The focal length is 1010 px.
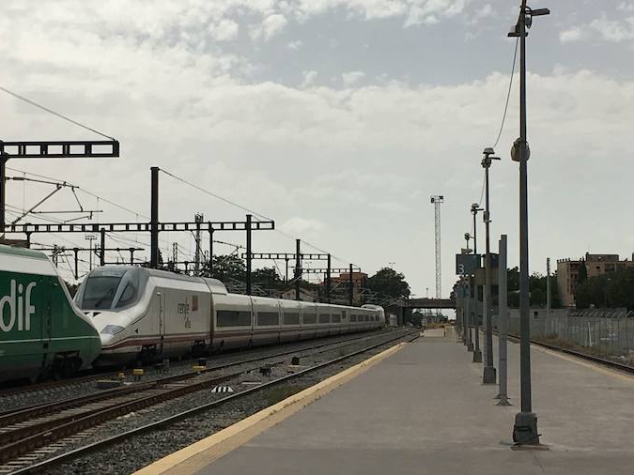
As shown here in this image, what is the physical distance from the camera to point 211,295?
127ft

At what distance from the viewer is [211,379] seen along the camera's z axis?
2519cm

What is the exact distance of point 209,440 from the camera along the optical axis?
40.0 ft

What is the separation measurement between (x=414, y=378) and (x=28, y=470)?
49.3 feet

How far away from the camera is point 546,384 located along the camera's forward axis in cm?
2310

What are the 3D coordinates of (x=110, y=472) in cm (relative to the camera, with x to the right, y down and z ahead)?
(-229, 261, 1115)

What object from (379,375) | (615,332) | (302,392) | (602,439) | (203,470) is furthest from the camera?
(615,332)

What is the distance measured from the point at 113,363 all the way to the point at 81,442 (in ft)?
46.8

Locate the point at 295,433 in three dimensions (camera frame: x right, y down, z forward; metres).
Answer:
(-0.28, 2.57, 13.26)

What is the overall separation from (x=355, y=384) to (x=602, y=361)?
16.3m

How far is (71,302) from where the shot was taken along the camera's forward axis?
24.2 metres

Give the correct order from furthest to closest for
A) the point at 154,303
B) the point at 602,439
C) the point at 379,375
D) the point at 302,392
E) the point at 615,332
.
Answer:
the point at 615,332, the point at 154,303, the point at 379,375, the point at 302,392, the point at 602,439

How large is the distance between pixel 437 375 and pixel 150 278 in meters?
9.52

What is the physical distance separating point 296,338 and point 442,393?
4072 cm

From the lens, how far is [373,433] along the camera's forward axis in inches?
528

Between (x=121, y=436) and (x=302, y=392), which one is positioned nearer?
(x=121, y=436)

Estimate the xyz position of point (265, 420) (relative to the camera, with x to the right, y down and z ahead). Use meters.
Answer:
(-0.75, 2.65, 14.66)

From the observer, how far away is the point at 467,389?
21.5 m

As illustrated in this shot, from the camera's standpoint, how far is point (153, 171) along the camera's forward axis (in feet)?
154

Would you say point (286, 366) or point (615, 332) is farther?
point (615, 332)

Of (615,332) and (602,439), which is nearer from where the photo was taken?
(602,439)

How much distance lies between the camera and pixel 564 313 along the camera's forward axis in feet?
223

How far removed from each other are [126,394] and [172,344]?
11.5 meters
